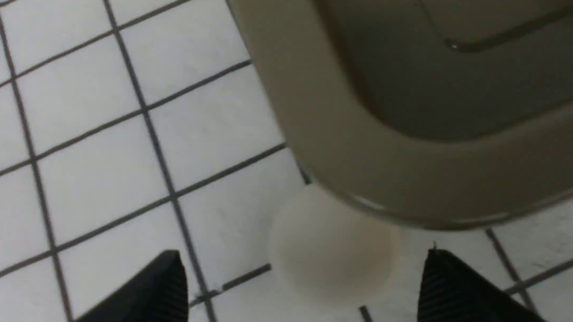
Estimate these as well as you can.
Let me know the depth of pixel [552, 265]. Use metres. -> 0.154 metres
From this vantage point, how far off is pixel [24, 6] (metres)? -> 0.216 metres
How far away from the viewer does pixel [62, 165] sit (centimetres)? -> 19.1 centimetres
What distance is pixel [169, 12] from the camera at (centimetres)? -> 20.5 centimetres
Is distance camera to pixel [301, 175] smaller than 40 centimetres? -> Yes
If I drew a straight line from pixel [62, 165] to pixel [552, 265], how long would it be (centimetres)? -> 18.1 centimetres
